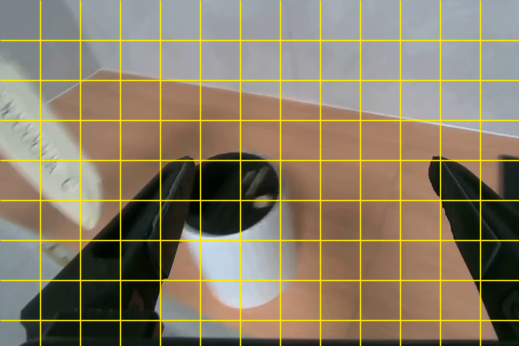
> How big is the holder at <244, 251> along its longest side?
24.4 cm
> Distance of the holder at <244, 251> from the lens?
39.8 cm
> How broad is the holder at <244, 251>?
14.3 cm
